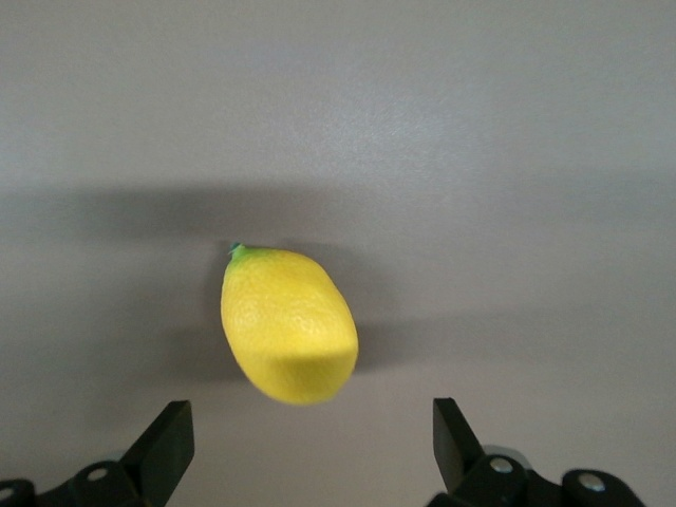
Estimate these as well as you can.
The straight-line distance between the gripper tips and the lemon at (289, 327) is 37 mm.
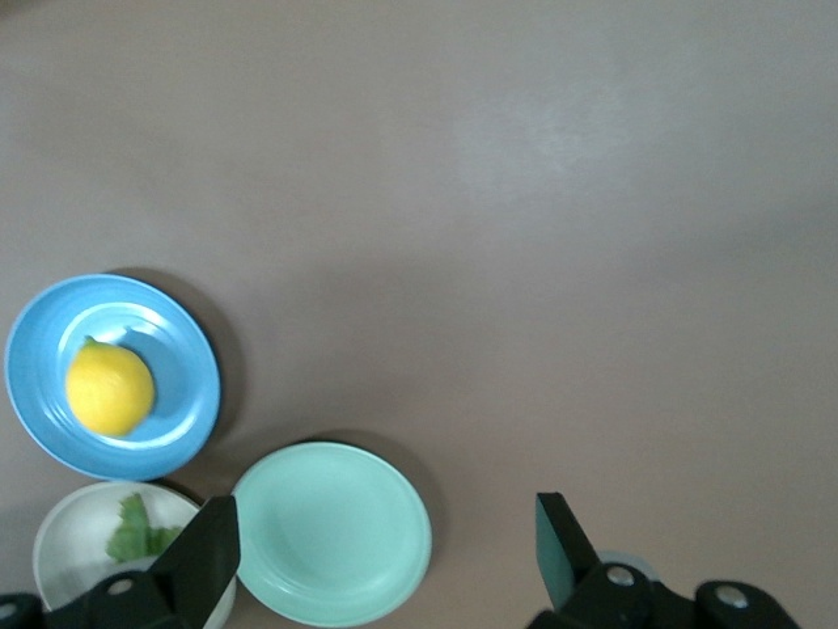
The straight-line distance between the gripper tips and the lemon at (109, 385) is 361 mm.
